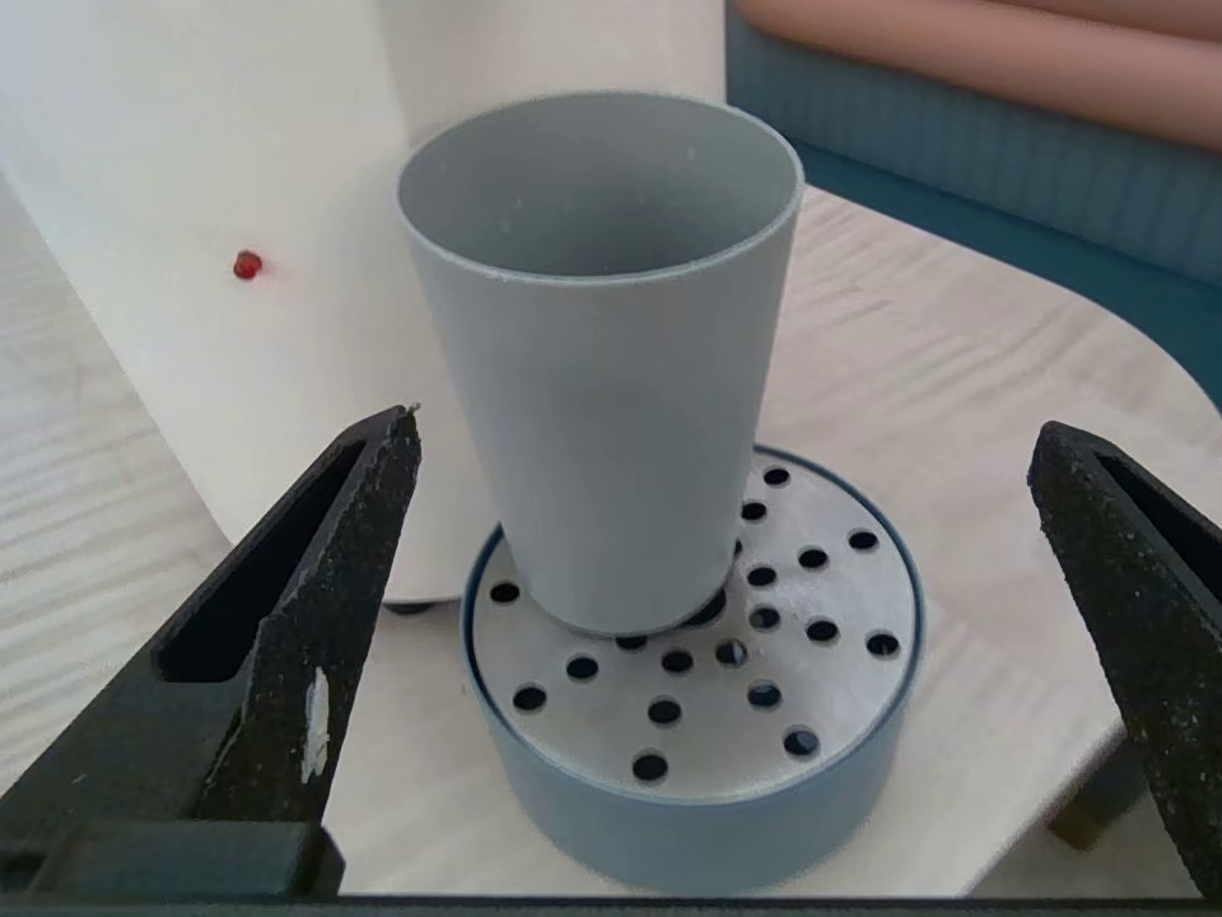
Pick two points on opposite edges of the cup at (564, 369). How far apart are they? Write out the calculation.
Real span ≈ 12.2 cm
Opposite edges: (523, 587), (618, 92)
Span in the image = sqrt((618 - 523)^2 + (587 - 92)^2) = 504 px
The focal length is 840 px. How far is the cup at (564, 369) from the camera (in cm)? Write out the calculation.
Depth = focal length * real span / span in the image = 840 * 12.2 / 504 = 20.3 cm
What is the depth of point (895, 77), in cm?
114.4
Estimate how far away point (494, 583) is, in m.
0.233
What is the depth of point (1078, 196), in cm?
101.6
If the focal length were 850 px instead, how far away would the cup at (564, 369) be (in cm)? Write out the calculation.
Depth = focal length * real span / span in the image = 850 * 12.2 / 504 = 20.6 cm
